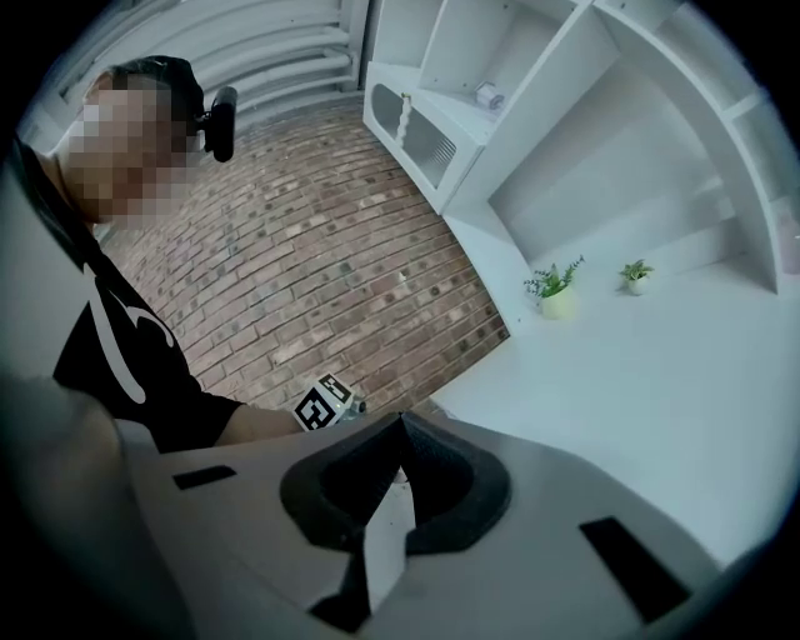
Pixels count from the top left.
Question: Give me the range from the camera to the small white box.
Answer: about 234 mm

